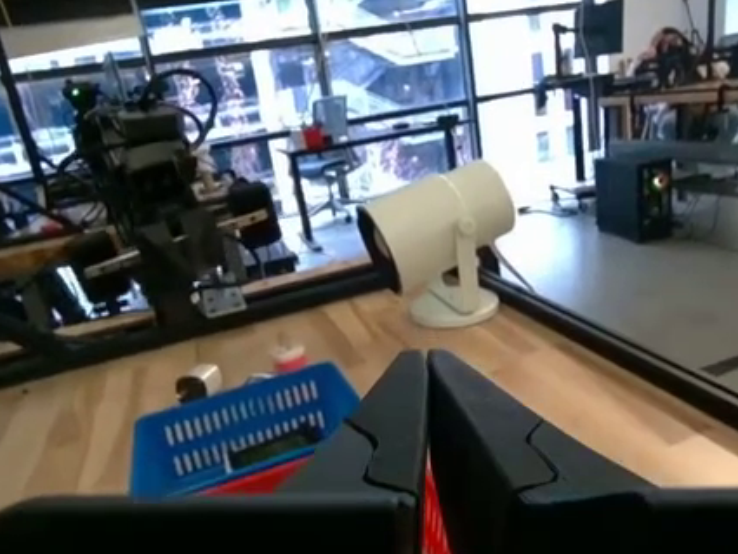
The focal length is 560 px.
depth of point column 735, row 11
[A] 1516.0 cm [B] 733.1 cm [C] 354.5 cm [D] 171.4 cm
C

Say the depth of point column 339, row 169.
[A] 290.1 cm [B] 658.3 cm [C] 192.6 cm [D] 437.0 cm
D

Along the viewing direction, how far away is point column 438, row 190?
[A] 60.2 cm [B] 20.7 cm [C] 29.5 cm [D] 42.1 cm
A

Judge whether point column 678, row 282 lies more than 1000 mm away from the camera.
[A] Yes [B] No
A

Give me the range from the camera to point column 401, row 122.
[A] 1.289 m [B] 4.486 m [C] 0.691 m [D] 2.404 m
B

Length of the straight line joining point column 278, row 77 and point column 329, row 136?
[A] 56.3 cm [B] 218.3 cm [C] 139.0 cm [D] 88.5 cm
A

